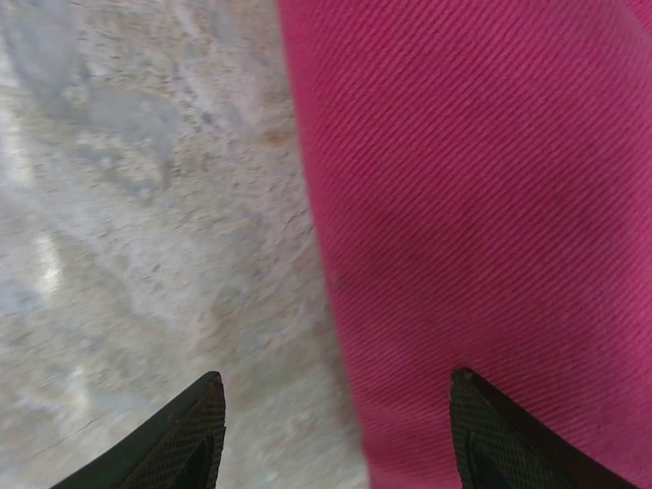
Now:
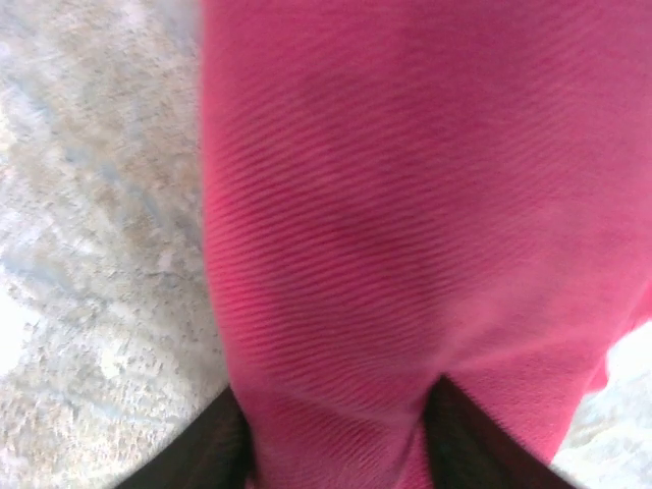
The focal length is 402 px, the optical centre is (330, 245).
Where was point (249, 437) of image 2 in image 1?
on the gripper
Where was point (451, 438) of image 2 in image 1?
on the gripper
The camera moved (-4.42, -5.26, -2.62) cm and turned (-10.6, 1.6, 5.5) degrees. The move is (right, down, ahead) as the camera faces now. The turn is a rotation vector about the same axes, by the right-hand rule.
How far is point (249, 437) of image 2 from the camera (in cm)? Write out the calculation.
Match in image 1: it moves with the camera, so can't triangulate
Estimated depth ≈ 7.6 cm
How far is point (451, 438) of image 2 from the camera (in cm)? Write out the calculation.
Match in image 1: it moves with the camera, so can't triangulate
Estimated depth ≈ 6.5 cm
